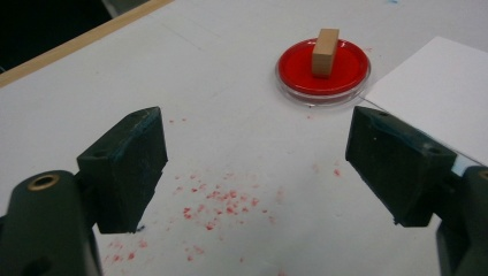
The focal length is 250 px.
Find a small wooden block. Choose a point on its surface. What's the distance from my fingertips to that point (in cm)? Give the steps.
Where the fingertips would meet: at (255, 127), depth ≈ 10.8 cm
Small wooden block: at (326, 44), depth ≈ 19.6 cm
Ahead = object depth - fingertip depth = 19.6 - 10.8 = 8.8 cm
Right of the fingertips ≈ 6.0 cm
Down from the fingertips ≈ -6.9 cm
Total distance = √(ahead² + right² + down²) = √(8.8² + 6.0² + (-6.9)²) = 12.7 cm
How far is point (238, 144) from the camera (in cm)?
19.7
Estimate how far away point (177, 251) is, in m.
0.154
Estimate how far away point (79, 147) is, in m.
0.224
